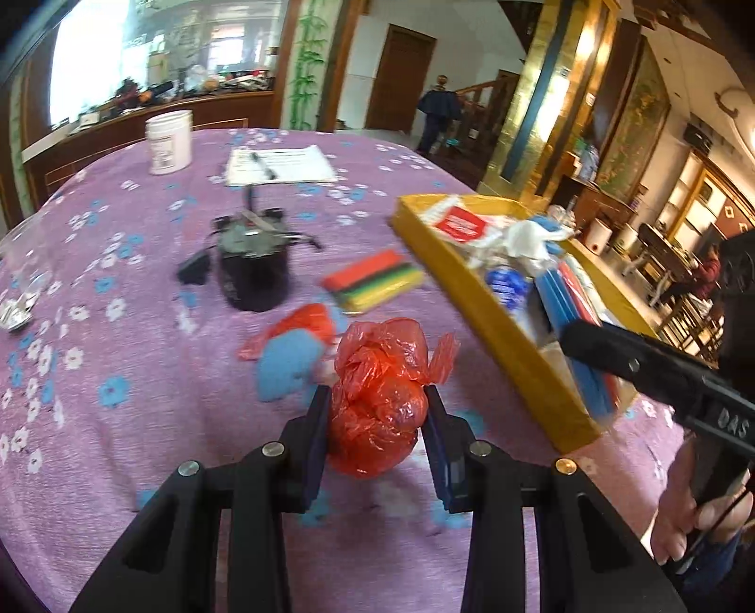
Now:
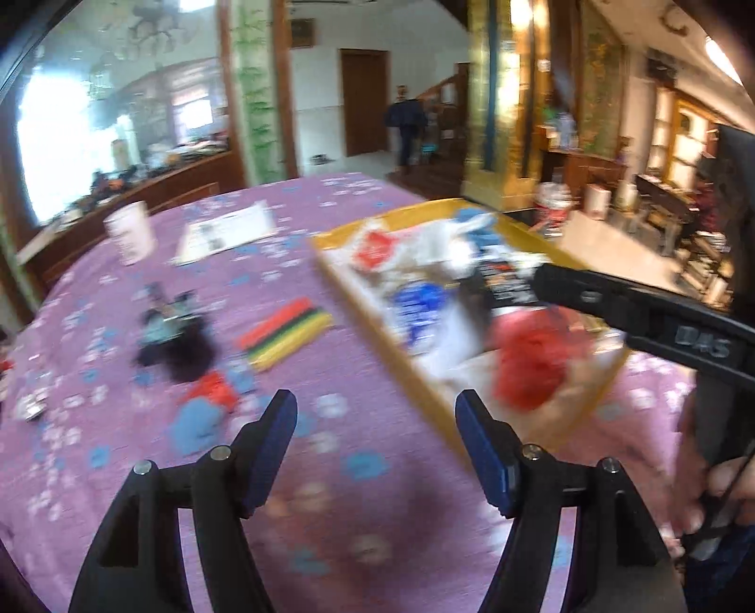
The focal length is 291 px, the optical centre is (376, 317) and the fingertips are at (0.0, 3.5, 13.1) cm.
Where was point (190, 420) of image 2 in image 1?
[283, 355]
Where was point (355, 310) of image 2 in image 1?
[453, 275]
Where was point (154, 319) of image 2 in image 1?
[227, 230]
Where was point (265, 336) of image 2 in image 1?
[362, 278]
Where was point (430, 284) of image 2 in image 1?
[515, 272]
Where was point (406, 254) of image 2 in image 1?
[498, 240]
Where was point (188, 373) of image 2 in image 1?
[255, 301]
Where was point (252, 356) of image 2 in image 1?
[343, 297]
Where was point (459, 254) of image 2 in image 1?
[544, 255]
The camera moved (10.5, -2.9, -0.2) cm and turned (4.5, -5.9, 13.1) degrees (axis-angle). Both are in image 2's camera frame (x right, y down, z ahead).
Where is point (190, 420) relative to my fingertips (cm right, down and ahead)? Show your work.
In image 1: (283, 355)
Lens distortion: too large to triangulate
Depth by eye ~ 16.5 cm
Right of the camera ~ -13.1 cm
Down from the camera ~ 7.2 cm
Offset = (right, down, depth) - fingertips = (-13.1, 7.2, 16.5) - (0.0, 3.5, 13.1) = (-13.1, 3.7, 3.4) cm
Would closing now pinch that exact spot? no
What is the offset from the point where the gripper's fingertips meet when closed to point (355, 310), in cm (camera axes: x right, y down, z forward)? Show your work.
In image 1: (453, 275)
Lens distortion: small
Corrected for the turn = (453, 275) rotated by (-4.5, 5.9, -13.1) degrees = (475, 277)
Parallax in x = 475 - 355 = 120 px
Pixels from centre = 475 - 376 = 99 px
Depth = (focal length * move right - pixels from centre * move ahead) / parallax = (291 * 10.5 - 99 * (-0.2)) / 120 = (3055.5 - (-19.8)) / 120 = 3075.3 / 120 = 25.6 cm
Right of the camera = (x - centre x) * depth / focal length = (355 - 376) * 25.6 / 291 = -1.8 cm
Down from the camera = (y - centre y) * depth / focal length = (310 - 317) * 25.6 / 291 = -0.6 cm
Offset = (right, down, depth) - fingertips = (-1.8, -0.6, 25.6) - (0.0, 3.5, 13.1) = (-1.8, -4.1, 12.5) cm
Would closing now pinch that exact spot? no
